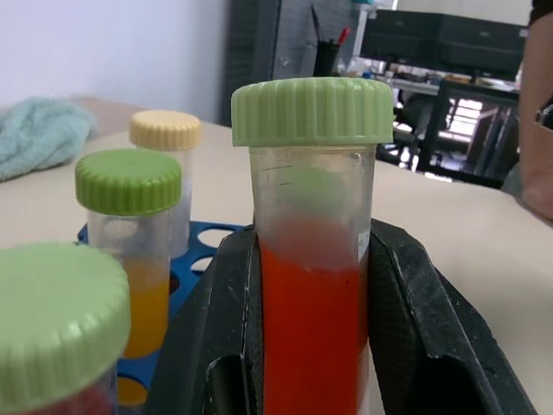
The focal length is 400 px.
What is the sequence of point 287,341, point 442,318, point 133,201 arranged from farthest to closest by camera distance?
1. point 133,201
2. point 287,341
3. point 442,318

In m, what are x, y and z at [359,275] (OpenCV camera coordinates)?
(0.017, 0.013, 0.080)

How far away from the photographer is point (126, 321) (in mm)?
77

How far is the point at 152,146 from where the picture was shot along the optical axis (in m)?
0.186

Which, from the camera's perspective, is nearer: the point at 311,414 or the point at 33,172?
the point at 311,414

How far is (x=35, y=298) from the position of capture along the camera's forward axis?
0.072m

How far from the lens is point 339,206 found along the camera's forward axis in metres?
0.075

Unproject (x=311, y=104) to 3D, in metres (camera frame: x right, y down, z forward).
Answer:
(0.006, -0.018, 0.068)

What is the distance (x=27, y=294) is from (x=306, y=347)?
0.054 meters

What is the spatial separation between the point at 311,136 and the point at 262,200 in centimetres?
1.7

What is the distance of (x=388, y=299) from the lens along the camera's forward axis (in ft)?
0.231

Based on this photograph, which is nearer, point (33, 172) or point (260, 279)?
point (260, 279)

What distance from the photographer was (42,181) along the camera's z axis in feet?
1.287

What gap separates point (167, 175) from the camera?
132 millimetres

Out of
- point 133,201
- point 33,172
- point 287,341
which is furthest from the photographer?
point 33,172

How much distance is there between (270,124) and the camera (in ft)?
0.235

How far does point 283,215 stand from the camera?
0.077 meters

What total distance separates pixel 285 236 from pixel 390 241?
0.020 m

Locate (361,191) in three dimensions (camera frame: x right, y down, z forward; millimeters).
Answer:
(16, -3, 76)

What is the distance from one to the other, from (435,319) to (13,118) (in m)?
0.456

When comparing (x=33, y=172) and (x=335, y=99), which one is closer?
(x=335, y=99)
